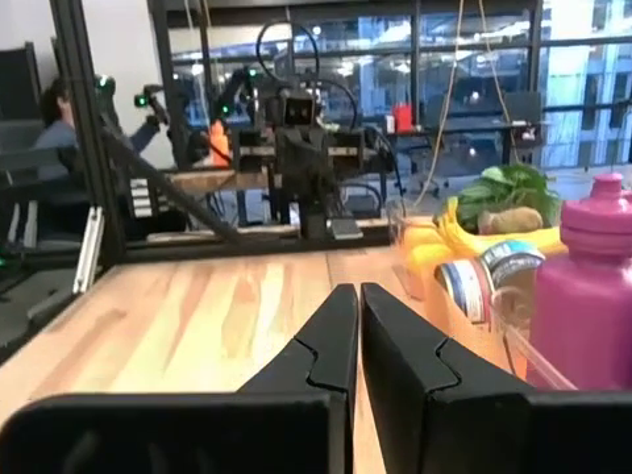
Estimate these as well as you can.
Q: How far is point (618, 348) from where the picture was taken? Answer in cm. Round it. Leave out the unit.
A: 25
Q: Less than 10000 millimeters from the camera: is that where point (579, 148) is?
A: Yes
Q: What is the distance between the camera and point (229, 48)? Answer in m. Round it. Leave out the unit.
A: 4.83
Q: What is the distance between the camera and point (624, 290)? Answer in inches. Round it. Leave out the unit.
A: 10
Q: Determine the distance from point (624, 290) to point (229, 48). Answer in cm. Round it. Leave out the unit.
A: 519
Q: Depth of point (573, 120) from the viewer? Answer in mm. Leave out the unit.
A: 4680
